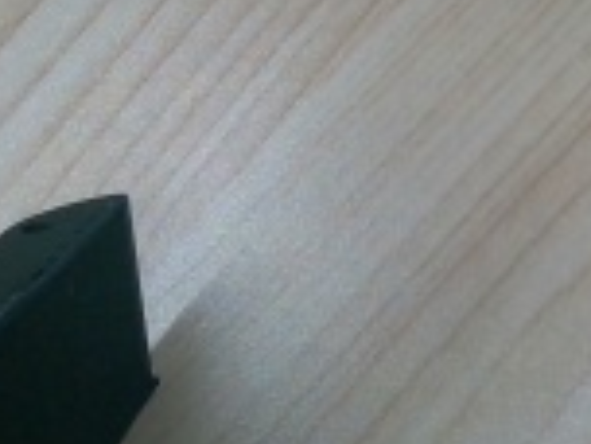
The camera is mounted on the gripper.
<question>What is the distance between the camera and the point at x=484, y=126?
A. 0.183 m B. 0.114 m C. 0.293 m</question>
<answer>B. 0.114 m</answer>
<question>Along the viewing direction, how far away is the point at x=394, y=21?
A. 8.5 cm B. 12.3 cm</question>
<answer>B. 12.3 cm</answer>
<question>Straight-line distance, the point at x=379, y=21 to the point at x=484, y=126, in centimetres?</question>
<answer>2.3 cm</answer>
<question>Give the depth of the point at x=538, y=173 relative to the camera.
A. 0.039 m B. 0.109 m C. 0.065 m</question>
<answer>B. 0.109 m</answer>
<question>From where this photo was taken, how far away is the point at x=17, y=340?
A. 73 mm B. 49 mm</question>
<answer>A. 73 mm</answer>
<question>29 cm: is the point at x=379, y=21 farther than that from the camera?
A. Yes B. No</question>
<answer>B. No</answer>
